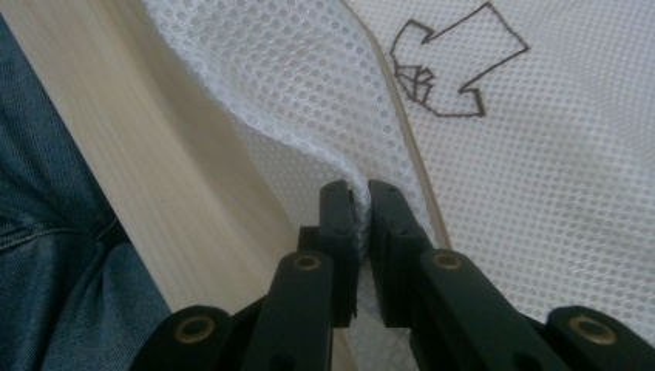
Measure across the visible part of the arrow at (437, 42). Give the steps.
Actual size ≈ 4.7 cm
Edge pixels: (407, 23), (484, 74)
Size in the image = √((484 - 407)² + (74 - 23)²) = 92 px
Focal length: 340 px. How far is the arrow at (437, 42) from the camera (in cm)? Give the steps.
Depth = focal length · actual size / size in the image = 340 · 4.7 / 92 = 17.4 cm
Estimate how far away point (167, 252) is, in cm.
14.8
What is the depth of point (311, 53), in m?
0.102
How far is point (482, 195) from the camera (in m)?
0.149
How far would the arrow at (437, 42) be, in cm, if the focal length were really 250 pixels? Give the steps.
Depth = focal length · actual size / size in the image = 250 · 4.7 / 92 = 12.8 cm
